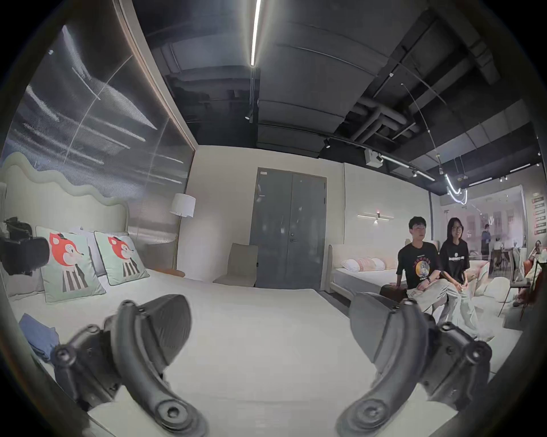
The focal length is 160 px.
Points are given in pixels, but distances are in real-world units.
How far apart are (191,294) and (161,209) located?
1.750m

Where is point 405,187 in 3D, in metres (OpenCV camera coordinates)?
(3.686, -0.890, 3.507)

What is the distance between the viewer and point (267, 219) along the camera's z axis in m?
2.991

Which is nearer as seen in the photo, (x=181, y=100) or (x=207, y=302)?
(x=207, y=302)

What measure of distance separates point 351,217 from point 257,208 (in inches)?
77.28

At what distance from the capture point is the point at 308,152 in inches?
123.34

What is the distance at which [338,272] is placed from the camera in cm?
258.6

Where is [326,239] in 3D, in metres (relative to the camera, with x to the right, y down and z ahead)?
(1.046, 0.407, 3.073)

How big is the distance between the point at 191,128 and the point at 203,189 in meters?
1.679

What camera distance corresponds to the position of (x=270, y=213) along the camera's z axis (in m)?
3.012

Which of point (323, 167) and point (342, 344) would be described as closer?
point (342, 344)

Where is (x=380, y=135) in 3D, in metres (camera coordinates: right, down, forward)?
(2.712, -2.129, 3.187)

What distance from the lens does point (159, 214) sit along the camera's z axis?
2.023m

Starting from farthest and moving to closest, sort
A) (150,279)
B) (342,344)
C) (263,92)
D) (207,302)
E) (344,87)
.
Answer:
1. (263,92)
2. (344,87)
3. (150,279)
4. (207,302)
5. (342,344)

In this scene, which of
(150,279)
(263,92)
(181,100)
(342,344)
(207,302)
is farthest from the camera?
(181,100)

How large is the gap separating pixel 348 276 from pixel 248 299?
1.858 meters

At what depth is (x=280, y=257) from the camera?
293.3cm

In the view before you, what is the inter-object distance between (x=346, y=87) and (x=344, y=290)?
9.415 feet

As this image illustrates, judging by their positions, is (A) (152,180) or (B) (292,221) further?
(B) (292,221)

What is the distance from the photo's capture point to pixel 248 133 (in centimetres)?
320.2

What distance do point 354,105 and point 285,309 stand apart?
348.4 centimetres

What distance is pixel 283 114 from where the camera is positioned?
2.135 metres

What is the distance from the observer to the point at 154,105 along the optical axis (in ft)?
4.407
